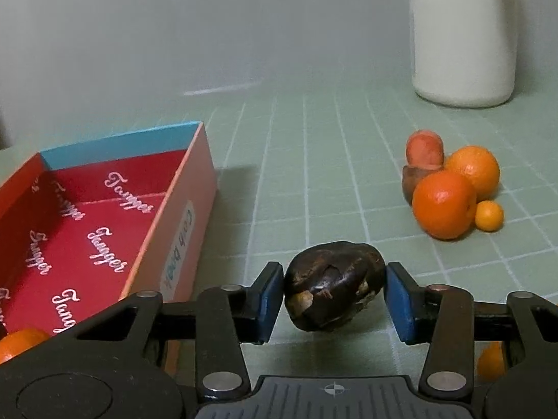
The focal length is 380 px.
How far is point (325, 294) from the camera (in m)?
0.131
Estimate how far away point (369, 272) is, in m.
0.136
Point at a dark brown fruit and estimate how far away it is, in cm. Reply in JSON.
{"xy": [330, 281], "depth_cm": 13.2}
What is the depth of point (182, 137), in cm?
27.2
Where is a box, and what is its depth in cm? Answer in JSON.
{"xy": [100, 221], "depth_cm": 26.2}
